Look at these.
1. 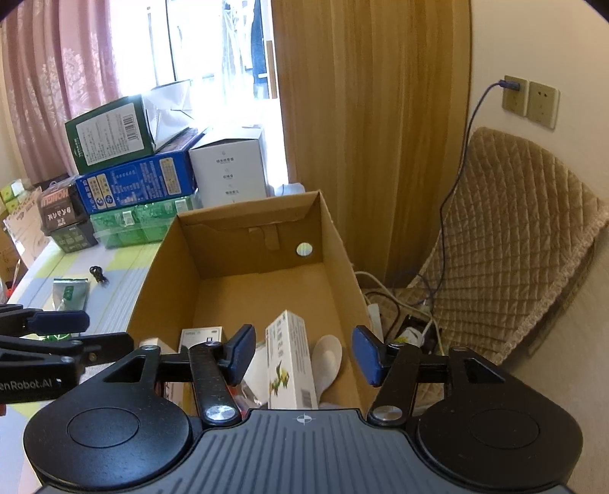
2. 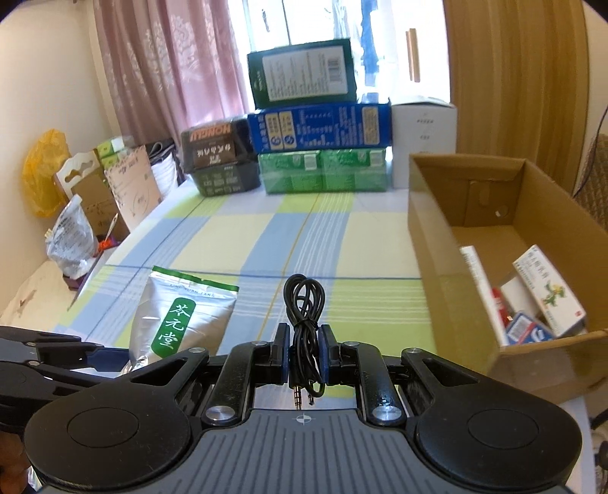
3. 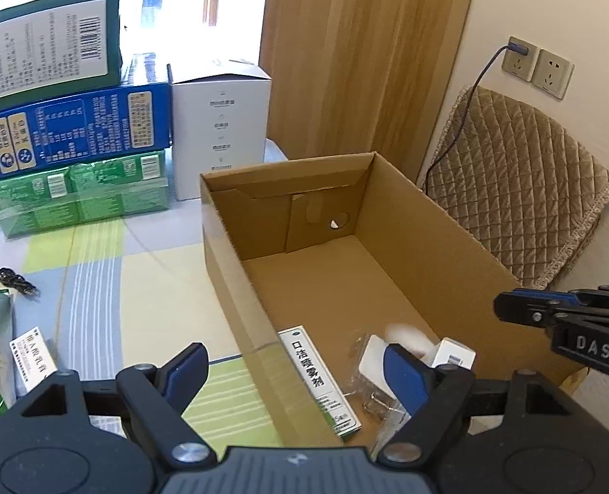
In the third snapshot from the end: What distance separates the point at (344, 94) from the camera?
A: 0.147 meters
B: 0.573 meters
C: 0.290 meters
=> B
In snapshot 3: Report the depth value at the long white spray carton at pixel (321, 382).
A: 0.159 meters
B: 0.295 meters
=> B
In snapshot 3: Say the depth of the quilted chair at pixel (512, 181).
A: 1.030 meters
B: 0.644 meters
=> B
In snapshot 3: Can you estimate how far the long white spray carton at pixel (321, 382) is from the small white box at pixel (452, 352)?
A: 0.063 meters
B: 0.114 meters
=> B
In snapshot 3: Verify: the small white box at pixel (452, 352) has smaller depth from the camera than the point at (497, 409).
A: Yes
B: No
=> B
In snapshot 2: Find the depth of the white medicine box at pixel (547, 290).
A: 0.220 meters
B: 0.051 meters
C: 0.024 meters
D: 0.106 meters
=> A
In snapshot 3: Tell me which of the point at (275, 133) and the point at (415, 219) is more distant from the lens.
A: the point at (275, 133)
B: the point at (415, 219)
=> A
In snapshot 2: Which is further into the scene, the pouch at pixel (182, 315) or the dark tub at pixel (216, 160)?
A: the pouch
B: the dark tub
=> B
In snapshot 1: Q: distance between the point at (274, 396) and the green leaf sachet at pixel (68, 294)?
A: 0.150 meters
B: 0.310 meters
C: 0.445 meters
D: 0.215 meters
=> C
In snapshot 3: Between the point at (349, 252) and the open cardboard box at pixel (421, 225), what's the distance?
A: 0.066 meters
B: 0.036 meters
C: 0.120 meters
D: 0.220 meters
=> C
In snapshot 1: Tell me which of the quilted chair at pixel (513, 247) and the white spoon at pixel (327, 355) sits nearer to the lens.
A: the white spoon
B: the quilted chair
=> A
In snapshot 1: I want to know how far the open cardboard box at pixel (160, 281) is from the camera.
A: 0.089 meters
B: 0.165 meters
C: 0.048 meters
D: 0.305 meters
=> D
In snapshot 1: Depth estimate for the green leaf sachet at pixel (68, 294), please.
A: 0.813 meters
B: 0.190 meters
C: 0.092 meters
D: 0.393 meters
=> D
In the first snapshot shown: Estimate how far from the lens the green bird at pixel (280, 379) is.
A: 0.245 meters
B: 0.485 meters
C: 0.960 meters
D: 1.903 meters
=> A
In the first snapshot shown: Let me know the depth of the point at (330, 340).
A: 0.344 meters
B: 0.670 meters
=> A
